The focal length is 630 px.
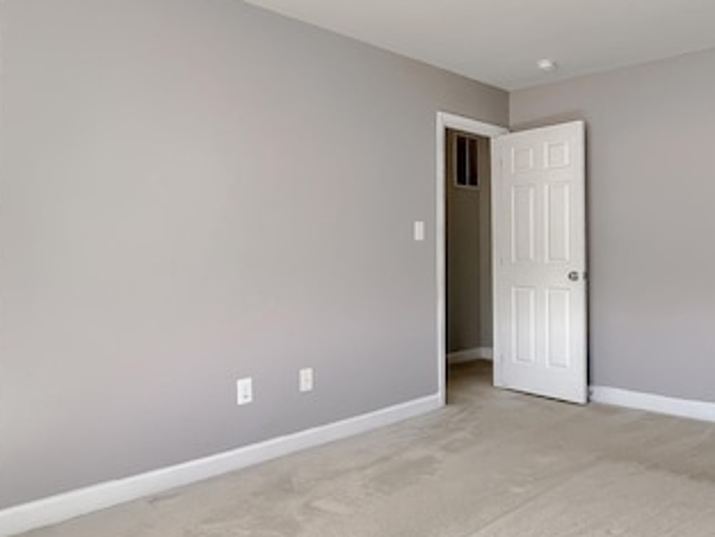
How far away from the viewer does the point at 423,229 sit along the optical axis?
14.0 feet

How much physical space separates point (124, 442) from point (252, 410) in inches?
25.3

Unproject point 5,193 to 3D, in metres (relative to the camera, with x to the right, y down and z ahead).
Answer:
(-1.35, -0.31, 2.68)

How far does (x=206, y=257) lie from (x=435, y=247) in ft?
5.51

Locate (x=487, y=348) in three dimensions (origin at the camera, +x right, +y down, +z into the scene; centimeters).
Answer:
(140, 83, 647)

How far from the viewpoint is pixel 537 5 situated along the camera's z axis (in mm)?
3183

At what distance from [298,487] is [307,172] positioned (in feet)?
5.51

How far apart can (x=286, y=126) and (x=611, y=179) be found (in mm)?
2346

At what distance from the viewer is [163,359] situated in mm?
3114

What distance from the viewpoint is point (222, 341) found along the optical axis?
331 centimetres

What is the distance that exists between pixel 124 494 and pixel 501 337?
2.94m

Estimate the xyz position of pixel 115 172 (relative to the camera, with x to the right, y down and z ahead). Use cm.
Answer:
(-105, -43, 295)

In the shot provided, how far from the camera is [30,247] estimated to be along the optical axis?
2747 millimetres

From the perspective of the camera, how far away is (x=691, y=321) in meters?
3.91

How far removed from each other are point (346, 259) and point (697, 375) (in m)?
2.43

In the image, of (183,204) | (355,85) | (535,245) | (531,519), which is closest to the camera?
(531,519)

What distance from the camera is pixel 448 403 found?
452 cm

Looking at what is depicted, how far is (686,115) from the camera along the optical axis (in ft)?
12.7

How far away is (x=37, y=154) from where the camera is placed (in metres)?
2.75

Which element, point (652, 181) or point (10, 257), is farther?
point (652, 181)

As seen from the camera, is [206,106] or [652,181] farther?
[652,181]

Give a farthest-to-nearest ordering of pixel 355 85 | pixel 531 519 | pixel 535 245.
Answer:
pixel 535 245, pixel 355 85, pixel 531 519

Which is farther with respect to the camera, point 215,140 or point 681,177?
point 681,177
